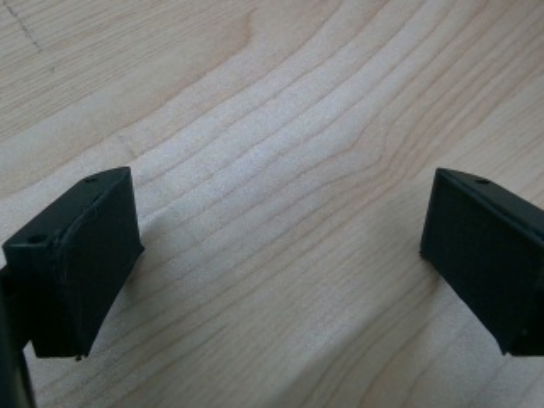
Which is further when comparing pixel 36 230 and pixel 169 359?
pixel 169 359

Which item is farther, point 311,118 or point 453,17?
point 453,17

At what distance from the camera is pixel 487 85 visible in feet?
0.44

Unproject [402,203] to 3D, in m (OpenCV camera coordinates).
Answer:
(0.039, 0.000, 0.113)

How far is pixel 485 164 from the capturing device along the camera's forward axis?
12.1 centimetres

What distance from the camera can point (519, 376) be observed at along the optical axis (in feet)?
0.31

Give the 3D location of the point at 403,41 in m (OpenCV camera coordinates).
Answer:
(0.049, -0.061, 0.140)

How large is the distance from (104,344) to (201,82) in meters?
0.09

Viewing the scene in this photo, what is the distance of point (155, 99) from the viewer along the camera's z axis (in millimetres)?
123

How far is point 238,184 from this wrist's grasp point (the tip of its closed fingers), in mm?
12

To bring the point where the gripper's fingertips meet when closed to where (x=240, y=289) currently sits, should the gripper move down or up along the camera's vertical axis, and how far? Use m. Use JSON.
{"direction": "down", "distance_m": 0.028}

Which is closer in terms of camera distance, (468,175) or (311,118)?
(468,175)

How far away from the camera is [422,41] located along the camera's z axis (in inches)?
5.54

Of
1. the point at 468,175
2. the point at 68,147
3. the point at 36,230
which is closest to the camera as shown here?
the point at 36,230

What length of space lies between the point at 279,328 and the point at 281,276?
0.01m

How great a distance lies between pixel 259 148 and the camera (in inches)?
4.65

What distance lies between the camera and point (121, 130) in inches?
4.63

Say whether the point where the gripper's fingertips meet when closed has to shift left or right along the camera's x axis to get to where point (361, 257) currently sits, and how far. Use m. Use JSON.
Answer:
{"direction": "right", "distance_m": 0.025}

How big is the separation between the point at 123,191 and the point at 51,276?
0.03 meters

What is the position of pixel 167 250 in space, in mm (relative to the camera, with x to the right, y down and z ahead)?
(-30, 13, 103)

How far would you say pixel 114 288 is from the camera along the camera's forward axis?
82 mm

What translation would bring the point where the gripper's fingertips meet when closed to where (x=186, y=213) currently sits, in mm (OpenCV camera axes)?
(-26, 7, 0)

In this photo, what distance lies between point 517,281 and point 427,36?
0.11m

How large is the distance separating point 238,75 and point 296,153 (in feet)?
0.12

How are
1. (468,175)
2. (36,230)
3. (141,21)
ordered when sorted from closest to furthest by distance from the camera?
(36,230)
(468,175)
(141,21)

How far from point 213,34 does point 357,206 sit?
0.272 feet

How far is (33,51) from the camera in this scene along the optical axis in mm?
128
